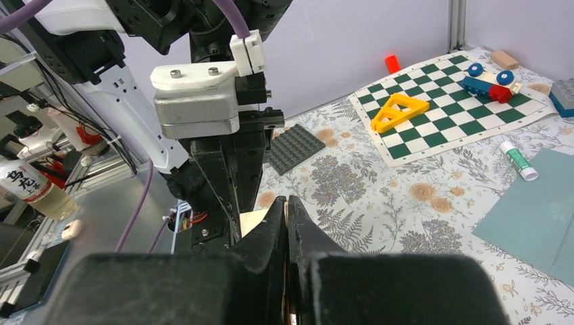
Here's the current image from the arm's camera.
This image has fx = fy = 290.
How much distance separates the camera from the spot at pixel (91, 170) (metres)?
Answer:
0.989 m
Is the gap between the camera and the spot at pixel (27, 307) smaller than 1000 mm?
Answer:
Yes
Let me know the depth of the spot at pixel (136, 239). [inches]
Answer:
26.1 in
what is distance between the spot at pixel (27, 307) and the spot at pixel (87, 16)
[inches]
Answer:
25.3 in
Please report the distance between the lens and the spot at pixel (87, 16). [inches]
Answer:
11.9 in
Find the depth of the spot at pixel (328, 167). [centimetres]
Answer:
63.0 cm
